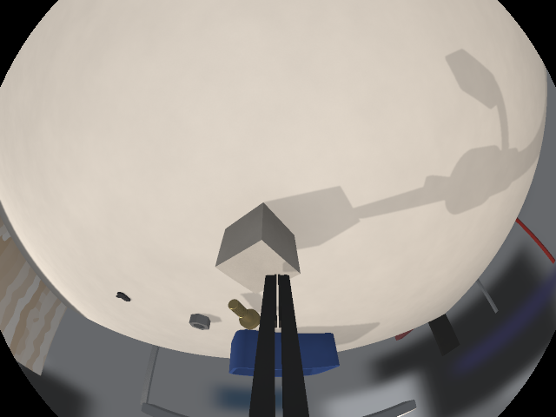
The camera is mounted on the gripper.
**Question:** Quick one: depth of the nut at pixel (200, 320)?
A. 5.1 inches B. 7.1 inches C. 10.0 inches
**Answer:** C.

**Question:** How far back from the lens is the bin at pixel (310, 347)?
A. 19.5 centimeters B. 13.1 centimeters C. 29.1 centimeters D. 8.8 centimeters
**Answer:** C.

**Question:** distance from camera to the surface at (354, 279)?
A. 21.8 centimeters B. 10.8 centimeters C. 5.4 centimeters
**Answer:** A.

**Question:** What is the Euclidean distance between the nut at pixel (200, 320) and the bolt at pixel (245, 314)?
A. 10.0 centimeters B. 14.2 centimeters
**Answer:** A.

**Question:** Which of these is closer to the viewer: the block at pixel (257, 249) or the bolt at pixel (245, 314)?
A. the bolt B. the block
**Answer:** B.

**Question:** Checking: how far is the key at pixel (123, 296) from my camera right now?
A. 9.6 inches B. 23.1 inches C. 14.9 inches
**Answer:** A.

